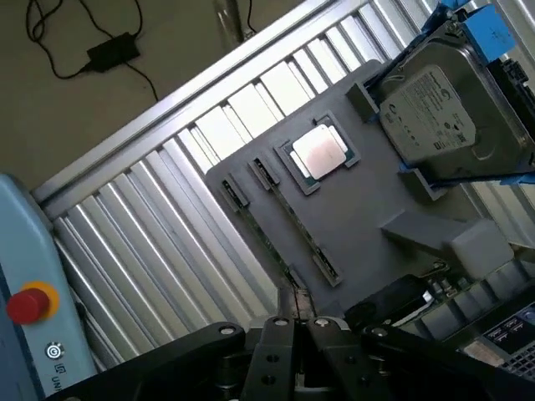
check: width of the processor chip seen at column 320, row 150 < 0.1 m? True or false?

true

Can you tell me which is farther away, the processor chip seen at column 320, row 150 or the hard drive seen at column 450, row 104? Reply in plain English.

It's the processor chip.

